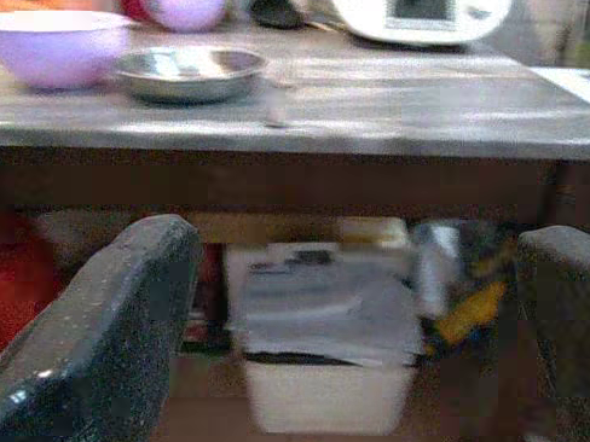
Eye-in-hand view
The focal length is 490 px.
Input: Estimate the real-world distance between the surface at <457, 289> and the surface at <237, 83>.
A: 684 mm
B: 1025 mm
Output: A
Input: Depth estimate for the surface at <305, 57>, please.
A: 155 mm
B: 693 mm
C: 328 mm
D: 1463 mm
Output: B
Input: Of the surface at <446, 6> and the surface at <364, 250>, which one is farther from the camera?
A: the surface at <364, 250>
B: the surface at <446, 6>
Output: A
